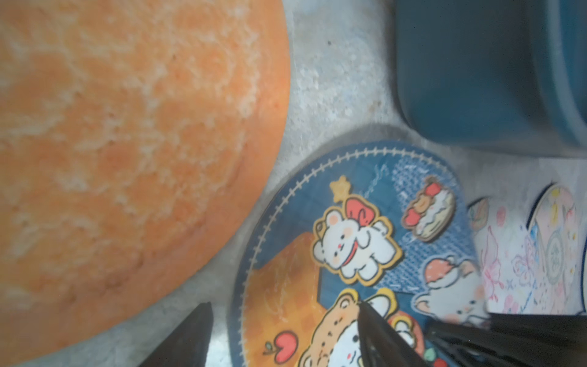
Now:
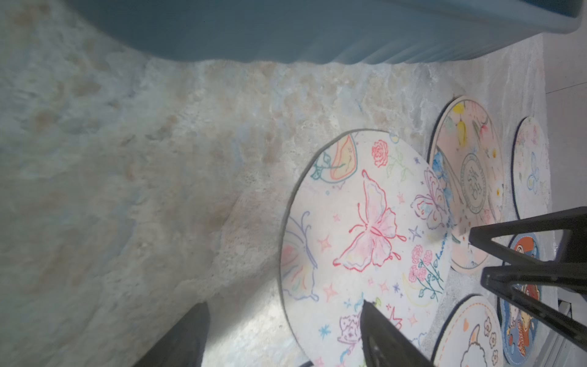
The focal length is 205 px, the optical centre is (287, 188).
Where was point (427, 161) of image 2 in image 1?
[527, 230]
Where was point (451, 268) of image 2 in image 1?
hidden
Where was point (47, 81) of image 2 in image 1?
[378, 143]
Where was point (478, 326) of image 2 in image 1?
out of view
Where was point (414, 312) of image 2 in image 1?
hidden
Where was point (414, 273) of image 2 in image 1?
hidden
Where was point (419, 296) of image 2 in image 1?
hidden
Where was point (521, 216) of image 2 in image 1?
out of view
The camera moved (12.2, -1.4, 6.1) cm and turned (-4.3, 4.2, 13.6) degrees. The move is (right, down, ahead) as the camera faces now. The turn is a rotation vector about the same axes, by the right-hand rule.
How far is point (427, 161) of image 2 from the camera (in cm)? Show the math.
In image 1: (527, 230)
Lens distortion: small
With the camera's turn undone = (527, 230) rotated by (4.3, -4.2, -13.6) degrees = (495, 161)
Disparity in x = 495 - 427 = 68 px
Pixels from centre = 495 - 287 = 208 px
Depth = (focal length × move right - pixels from centre × move ahead) / disparity = (205 × 12.2 - 208 × 6.1) / 68 = (2501 - 1268.8) / 68 = 1232.2 / 68 = 18.1 cm
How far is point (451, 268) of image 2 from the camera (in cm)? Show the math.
In image 1: hidden, so can't triangulate
Depth by eye ≈ 20.3 cm
